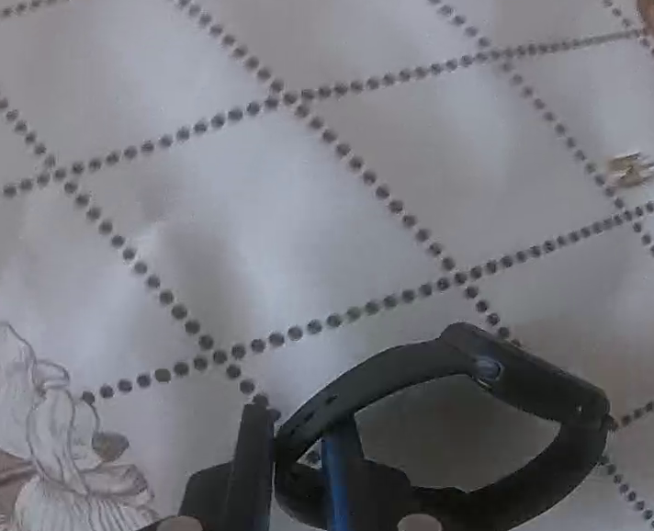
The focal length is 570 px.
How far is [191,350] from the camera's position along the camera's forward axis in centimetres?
14.2

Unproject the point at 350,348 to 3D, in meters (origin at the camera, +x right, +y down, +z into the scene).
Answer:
(0.006, 0.022, 0.149)

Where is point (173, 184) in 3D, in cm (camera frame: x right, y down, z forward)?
(-4.2, -2.2, 14.8)

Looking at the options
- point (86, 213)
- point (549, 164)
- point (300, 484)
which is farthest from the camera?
point (549, 164)

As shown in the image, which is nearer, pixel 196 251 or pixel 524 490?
pixel 524 490

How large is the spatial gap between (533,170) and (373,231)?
0.184ft

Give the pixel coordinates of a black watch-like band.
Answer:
(482, 437)

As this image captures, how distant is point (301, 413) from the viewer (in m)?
0.12

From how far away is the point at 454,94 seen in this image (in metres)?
0.16

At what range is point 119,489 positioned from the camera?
0.13 metres

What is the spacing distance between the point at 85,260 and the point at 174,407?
46 mm

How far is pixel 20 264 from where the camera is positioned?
0.14 meters

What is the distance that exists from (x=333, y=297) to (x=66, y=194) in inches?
3.11

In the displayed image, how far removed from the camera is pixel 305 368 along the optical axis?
0.480ft

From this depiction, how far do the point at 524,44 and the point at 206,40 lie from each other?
104mm

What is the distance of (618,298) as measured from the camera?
164 mm

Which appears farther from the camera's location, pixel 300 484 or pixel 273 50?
pixel 273 50

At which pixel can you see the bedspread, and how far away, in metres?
[124, 89], 0.149 metres

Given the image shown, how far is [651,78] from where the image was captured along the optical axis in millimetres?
177
